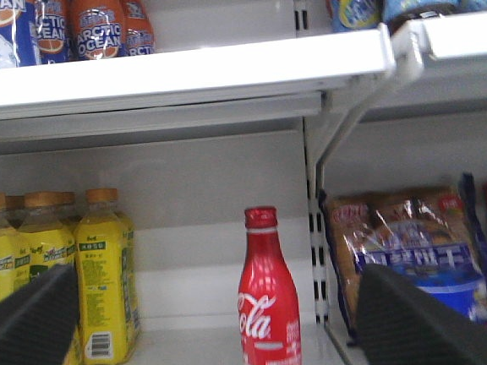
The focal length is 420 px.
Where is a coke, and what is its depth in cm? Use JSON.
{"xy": [270, 308], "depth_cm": 35.0}
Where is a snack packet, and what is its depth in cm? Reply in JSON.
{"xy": [404, 253], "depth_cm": 52.3}
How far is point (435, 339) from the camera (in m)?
0.08
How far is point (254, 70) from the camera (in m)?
0.28
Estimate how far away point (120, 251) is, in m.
0.54
